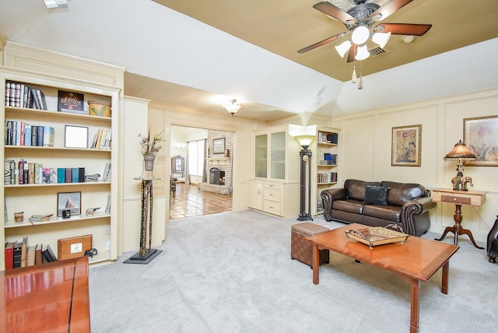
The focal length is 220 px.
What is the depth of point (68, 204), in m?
2.732
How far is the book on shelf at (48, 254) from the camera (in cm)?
237.9
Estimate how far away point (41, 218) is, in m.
2.453
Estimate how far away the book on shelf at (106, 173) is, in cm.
281.2
